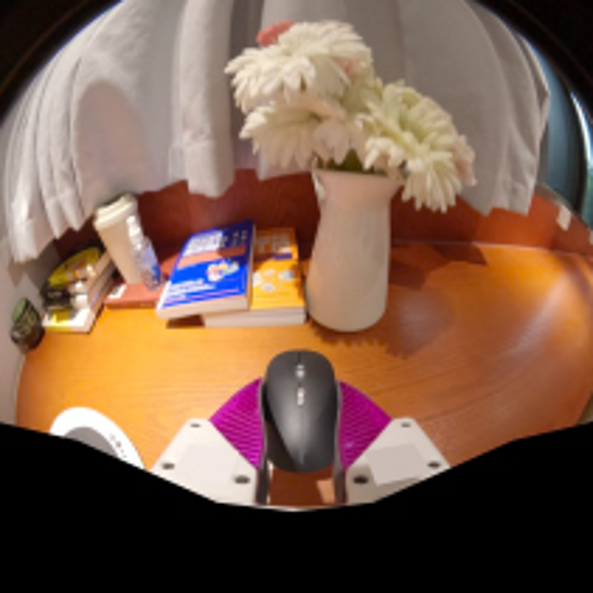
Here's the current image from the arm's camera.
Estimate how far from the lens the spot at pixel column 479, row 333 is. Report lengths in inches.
13 inches
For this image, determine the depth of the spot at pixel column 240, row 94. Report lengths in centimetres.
12 centimetres
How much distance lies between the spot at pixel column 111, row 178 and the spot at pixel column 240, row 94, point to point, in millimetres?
305 millimetres
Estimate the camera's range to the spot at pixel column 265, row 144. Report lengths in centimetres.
19 centimetres
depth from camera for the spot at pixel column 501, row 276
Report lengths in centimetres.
43 centimetres
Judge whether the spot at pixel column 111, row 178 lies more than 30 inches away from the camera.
Nope
